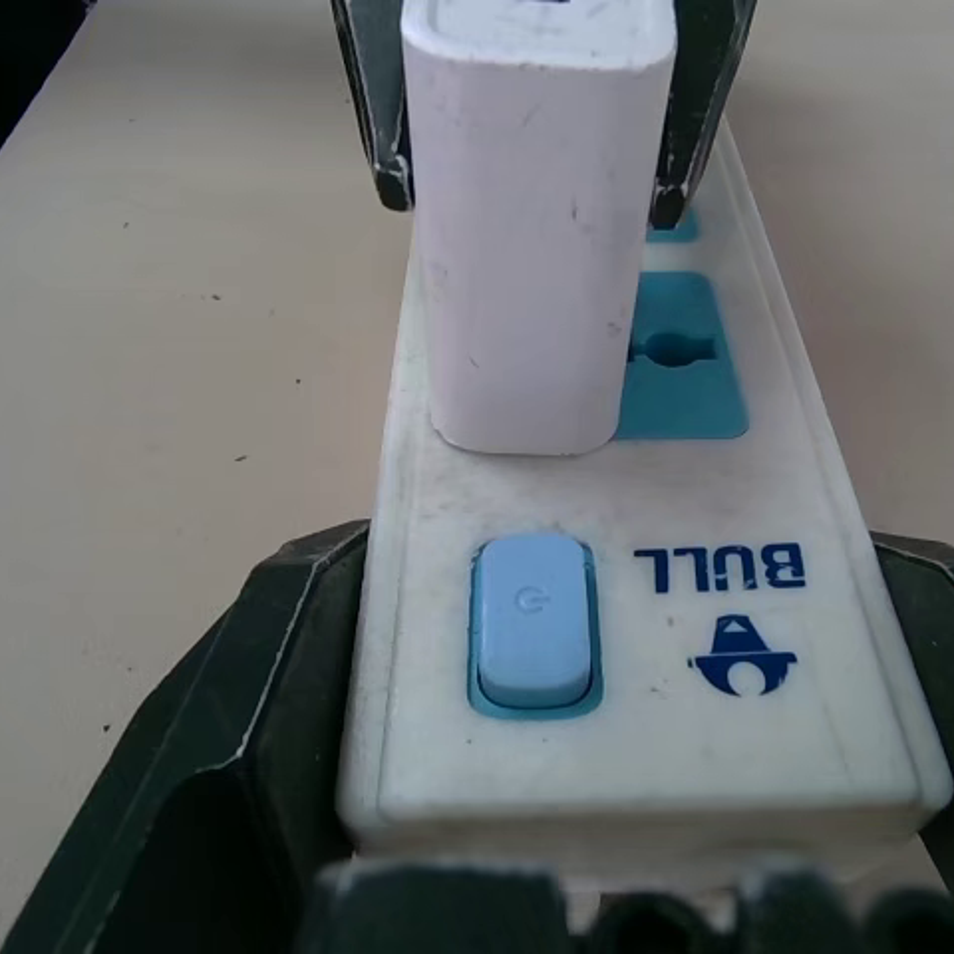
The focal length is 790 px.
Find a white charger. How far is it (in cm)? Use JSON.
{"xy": [521, 239], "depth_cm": 7.5}
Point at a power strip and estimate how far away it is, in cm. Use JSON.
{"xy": [758, 619], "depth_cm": 8.1}
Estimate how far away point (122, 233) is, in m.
0.16
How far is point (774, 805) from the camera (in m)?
0.07
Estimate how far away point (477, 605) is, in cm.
7.8
